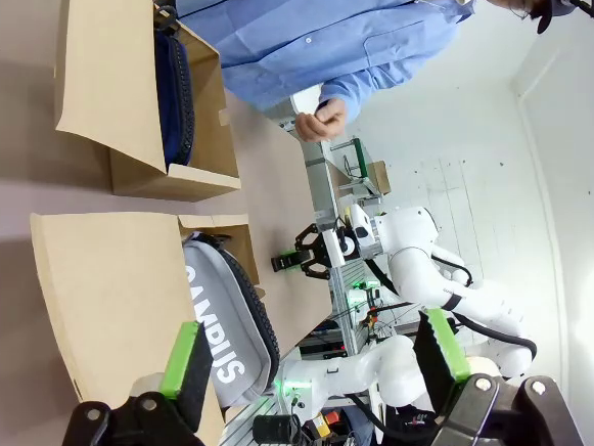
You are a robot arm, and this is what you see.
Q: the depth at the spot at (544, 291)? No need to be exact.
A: That's 3877mm.
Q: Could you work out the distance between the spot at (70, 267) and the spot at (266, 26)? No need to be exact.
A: Estimated: 638mm.
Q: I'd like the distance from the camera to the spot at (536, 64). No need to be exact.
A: About 3337mm.
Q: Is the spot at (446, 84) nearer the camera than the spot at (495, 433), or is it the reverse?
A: The spot at (495, 433), I think.
